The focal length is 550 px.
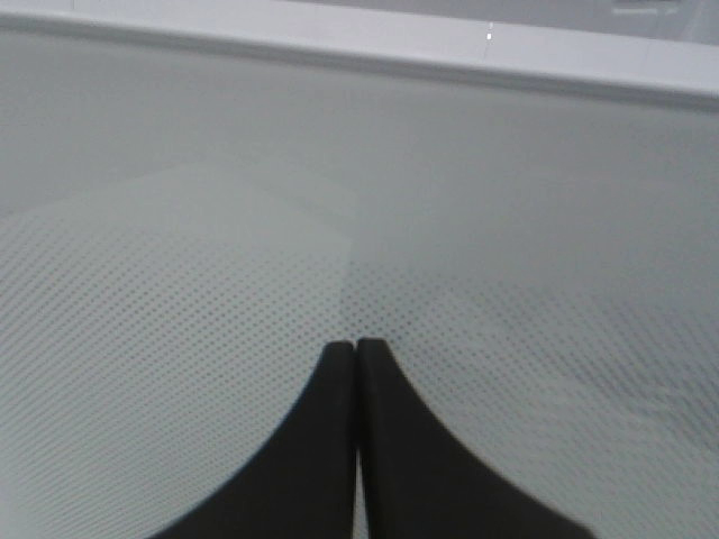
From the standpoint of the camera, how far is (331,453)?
0.250 ft

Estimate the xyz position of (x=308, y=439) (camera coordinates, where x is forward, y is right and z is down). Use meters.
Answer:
(0.080, -0.007, 0.028)

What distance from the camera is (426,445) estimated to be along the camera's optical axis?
0.078m

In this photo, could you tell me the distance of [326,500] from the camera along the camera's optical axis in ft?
0.215

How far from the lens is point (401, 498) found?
65 mm

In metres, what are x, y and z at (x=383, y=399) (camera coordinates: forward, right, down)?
(0.091, 0.004, 0.025)

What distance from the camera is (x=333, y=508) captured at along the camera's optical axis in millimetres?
64

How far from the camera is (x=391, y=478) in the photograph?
69 millimetres

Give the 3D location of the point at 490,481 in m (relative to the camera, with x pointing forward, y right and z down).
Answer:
(0.068, 0.016, 0.029)

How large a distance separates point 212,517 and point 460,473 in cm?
3.0

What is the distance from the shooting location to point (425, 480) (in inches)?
2.71

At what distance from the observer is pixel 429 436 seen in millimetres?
80

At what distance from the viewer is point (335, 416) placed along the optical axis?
3.41 inches
